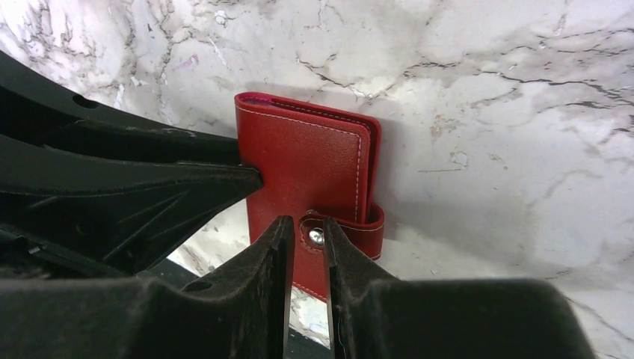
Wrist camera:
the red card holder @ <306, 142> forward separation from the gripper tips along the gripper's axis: 24mm
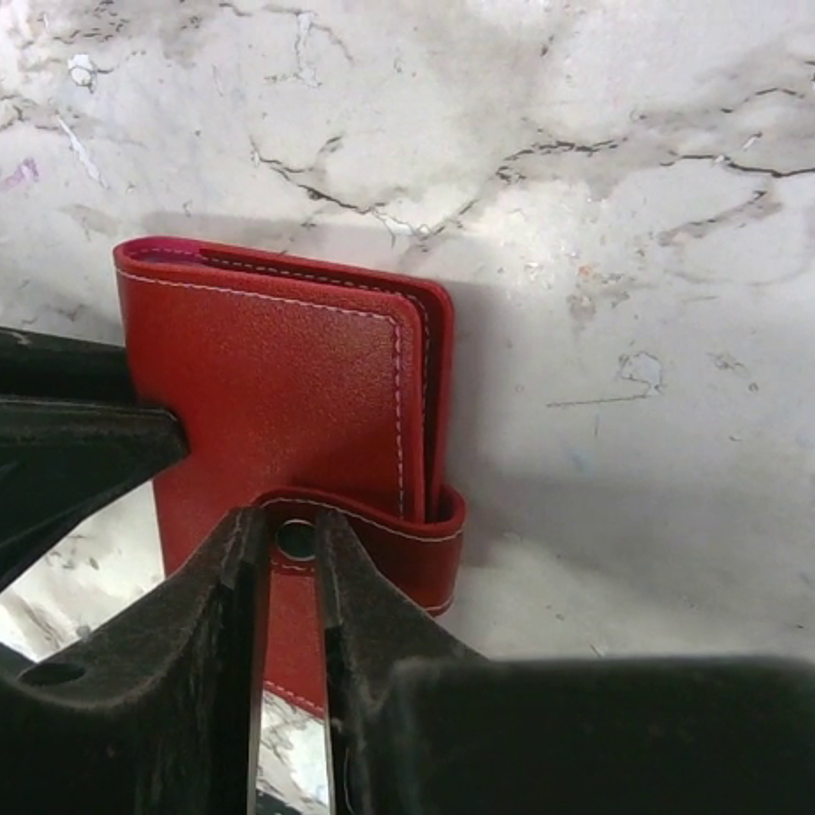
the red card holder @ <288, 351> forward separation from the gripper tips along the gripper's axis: 23mm
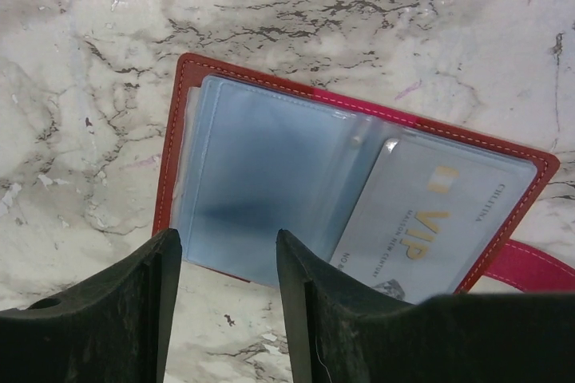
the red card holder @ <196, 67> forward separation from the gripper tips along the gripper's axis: 52mm
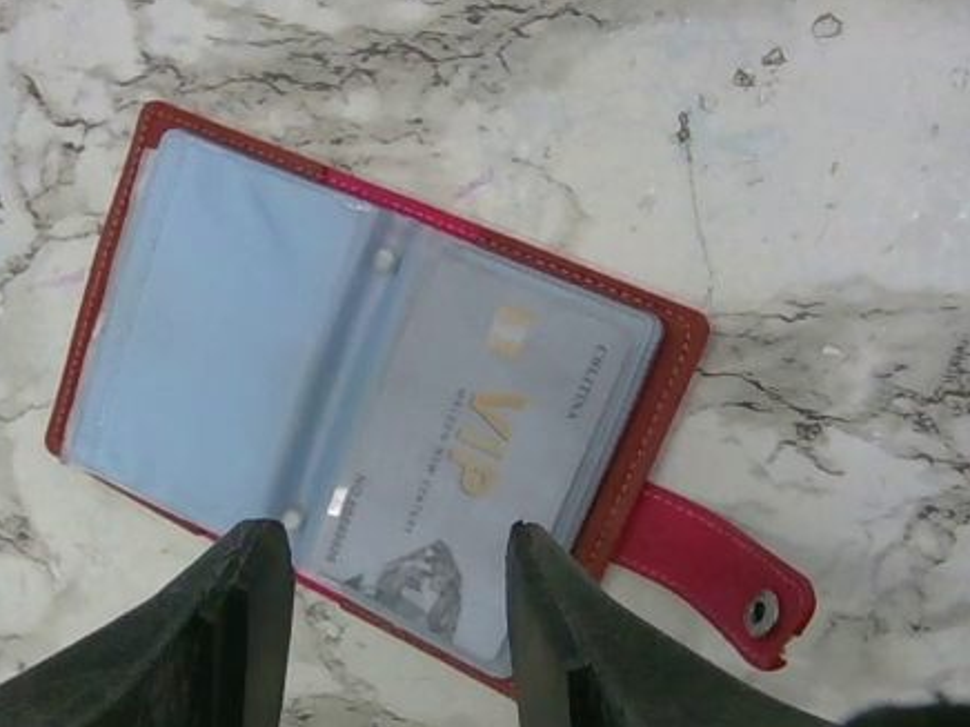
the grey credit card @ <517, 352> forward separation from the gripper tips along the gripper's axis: 74mm
